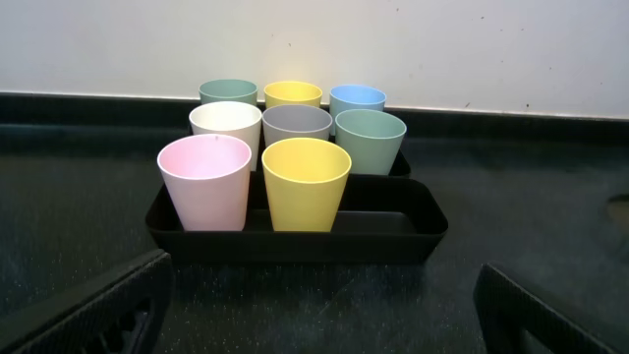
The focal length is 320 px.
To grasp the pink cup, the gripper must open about 6.6 cm.
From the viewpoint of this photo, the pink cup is 23.6 cm away.
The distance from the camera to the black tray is 27.2 cm.
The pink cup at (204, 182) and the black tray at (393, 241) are 16.2 cm apart.
